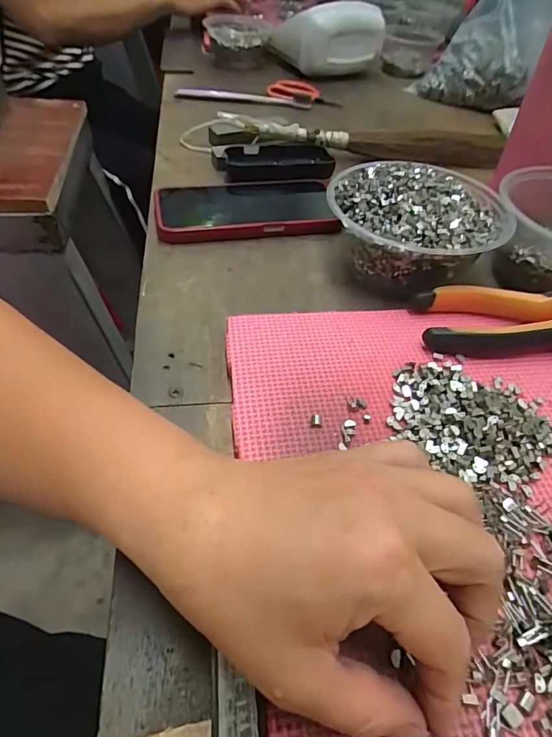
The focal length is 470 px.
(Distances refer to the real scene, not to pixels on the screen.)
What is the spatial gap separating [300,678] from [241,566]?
0.04 m

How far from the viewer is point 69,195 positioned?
77.4 centimetres

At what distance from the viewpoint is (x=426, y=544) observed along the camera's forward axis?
15.5cm

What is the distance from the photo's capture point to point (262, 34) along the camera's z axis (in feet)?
2.36

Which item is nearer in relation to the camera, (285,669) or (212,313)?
(285,669)

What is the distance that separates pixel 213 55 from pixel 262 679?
0.87 metres

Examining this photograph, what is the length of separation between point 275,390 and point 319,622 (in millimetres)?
149

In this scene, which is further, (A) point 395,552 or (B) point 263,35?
(B) point 263,35

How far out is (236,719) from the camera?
6.44 inches

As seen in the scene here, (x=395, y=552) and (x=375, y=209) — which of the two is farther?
(x=375, y=209)

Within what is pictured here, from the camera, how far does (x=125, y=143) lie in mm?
837

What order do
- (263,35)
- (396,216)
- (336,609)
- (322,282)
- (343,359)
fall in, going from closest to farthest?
1. (336,609)
2. (343,359)
3. (396,216)
4. (322,282)
5. (263,35)

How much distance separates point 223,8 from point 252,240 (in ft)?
2.32

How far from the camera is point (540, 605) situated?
20.1 cm

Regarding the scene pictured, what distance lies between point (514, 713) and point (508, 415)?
5.50 inches

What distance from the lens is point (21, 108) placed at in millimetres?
659

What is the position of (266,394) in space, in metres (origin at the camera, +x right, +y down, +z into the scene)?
(-0.006, 0.015, 0.274)

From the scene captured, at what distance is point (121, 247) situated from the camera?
842 mm

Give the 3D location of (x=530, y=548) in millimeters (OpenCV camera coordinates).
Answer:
(118, 84, 218)

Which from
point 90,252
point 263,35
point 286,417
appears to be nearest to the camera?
point 286,417

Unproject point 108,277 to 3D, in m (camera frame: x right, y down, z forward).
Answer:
(-0.317, -0.172, 0.884)

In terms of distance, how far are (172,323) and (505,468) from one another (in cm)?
22.9

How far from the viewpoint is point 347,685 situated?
0.15 metres
